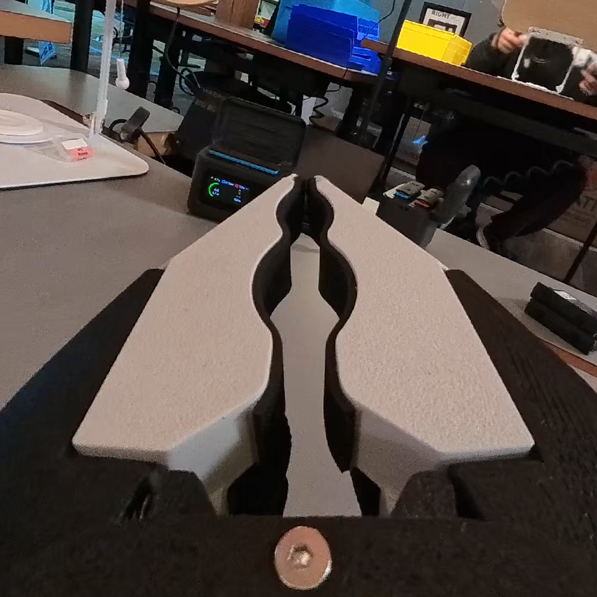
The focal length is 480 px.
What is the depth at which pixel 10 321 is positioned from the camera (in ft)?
0.759

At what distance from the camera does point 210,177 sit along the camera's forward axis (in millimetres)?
364

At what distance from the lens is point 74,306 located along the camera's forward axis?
0.830ft

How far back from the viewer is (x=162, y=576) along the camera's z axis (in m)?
0.054

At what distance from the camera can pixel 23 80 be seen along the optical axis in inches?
22.49

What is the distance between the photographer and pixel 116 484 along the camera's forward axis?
2.59 inches

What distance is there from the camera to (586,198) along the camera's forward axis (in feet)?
11.018

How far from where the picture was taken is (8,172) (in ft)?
1.141

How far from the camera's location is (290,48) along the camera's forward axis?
1.725 metres
